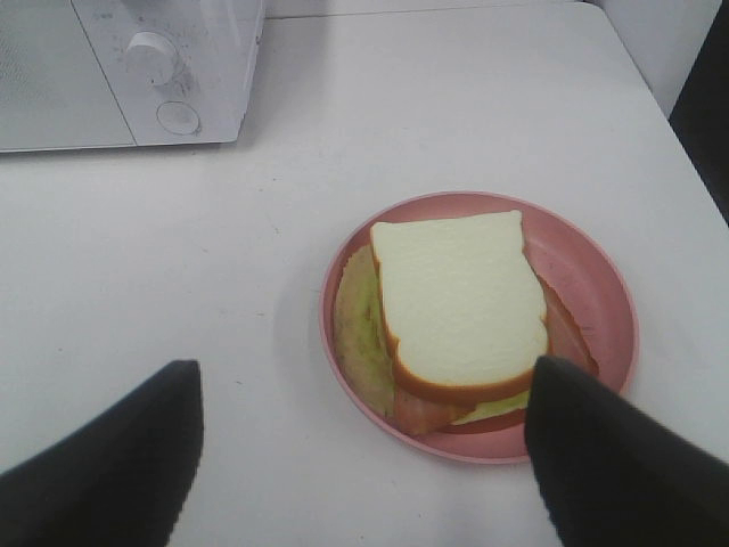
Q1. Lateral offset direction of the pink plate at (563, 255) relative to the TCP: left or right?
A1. right

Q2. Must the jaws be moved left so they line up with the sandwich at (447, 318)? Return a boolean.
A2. false

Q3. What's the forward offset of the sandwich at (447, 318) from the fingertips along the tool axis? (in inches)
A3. 8.3 inches

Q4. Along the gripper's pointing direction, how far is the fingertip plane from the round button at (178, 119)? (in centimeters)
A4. 40.9 centimeters

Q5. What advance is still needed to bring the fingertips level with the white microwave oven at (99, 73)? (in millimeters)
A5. 386 millimeters

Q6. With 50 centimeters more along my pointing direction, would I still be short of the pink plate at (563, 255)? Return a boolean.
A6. false

